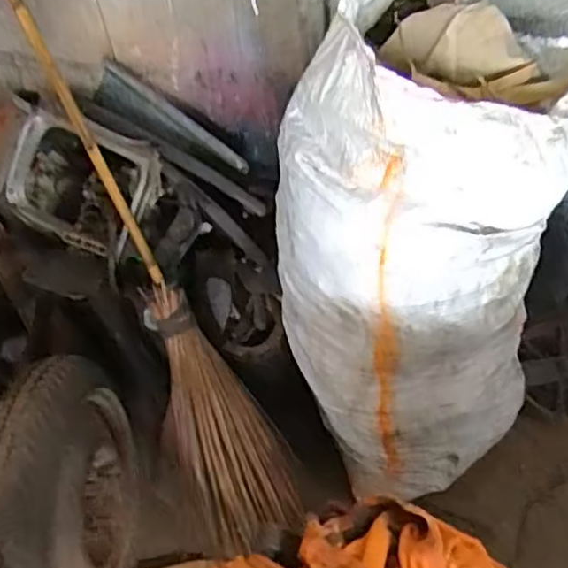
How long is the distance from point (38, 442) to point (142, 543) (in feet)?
1.46

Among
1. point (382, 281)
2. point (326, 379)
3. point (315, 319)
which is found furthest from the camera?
point (326, 379)

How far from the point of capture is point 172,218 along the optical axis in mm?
1370

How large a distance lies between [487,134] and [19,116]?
906 mm

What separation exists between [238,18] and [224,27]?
3.8cm

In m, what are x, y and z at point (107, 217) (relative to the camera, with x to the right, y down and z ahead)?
(-0.318, -0.120, 1.217)

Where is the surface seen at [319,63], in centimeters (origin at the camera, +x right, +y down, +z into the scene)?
(4.7, -28.9, 89.1)

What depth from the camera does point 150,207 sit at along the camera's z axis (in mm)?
1339

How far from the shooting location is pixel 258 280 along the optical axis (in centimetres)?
129.6

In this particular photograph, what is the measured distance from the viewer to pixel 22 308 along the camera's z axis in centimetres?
144.3

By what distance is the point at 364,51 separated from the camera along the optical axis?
73.4 cm

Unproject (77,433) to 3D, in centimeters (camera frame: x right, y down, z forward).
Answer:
(-32.6, 23.5, 106.1)

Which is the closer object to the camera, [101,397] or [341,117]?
[341,117]

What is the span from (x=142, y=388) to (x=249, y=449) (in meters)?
0.30

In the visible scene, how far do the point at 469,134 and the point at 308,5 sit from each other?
52.2 centimetres

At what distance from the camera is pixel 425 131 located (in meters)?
0.73

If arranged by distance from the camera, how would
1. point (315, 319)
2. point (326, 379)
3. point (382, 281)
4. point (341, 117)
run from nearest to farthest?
1. point (341, 117)
2. point (382, 281)
3. point (315, 319)
4. point (326, 379)

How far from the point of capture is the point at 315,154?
0.89 meters

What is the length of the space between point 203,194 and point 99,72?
0.36 meters

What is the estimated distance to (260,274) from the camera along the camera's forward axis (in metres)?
1.29

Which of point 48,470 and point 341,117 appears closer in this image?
point 341,117

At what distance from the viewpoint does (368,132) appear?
0.78 meters

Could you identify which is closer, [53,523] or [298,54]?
[53,523]
